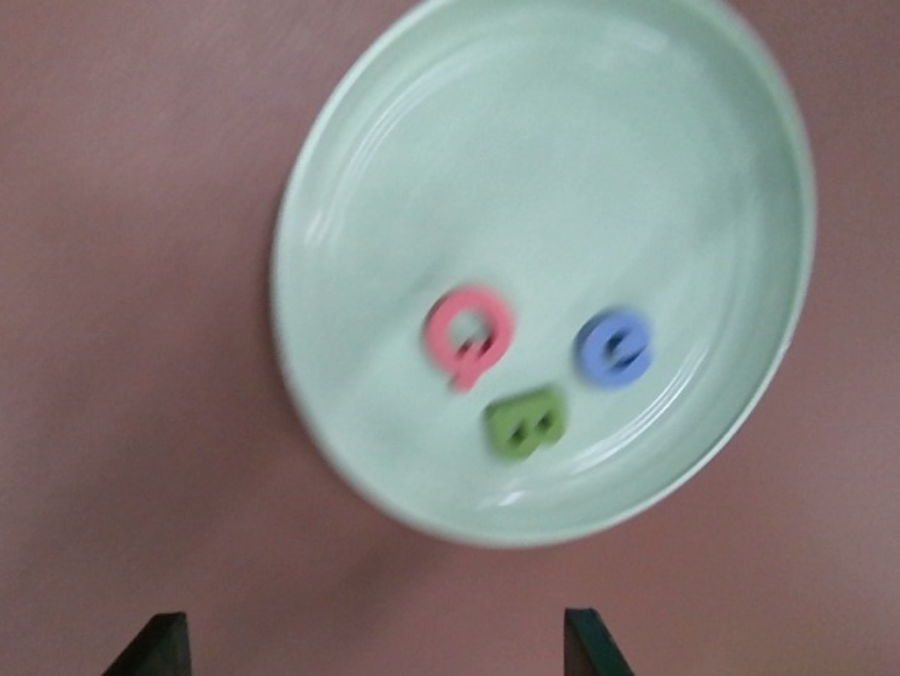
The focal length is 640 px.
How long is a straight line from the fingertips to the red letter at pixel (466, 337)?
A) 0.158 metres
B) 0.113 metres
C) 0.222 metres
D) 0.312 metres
B
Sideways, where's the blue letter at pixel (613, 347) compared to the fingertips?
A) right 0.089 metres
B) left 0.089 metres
A
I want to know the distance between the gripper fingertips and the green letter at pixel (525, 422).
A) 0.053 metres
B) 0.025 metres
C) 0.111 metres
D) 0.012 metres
C
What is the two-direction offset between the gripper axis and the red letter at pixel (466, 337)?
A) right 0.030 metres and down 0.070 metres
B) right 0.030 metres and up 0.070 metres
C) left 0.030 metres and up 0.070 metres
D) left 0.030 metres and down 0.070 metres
B
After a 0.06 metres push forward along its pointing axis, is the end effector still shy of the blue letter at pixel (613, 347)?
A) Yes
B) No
A
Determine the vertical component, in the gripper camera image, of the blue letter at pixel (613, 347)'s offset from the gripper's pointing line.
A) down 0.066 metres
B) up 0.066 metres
B
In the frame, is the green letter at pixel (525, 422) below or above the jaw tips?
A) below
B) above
B
